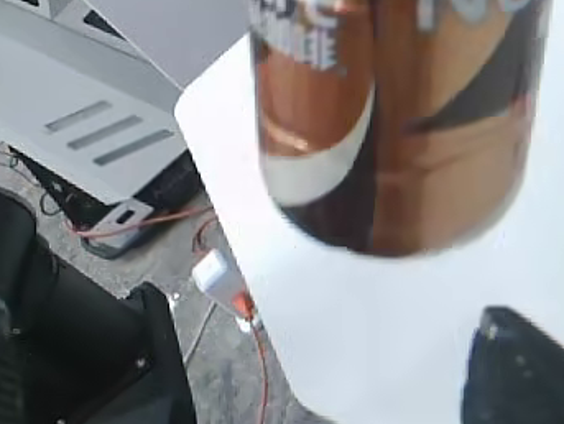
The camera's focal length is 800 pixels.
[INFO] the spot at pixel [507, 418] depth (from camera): 11 cm
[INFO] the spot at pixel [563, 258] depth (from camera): 44 cm
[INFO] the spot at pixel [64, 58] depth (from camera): 190 cm
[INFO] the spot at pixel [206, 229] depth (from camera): 201 cm
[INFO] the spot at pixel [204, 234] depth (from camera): 200 cm
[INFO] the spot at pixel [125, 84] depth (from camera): 195 cm
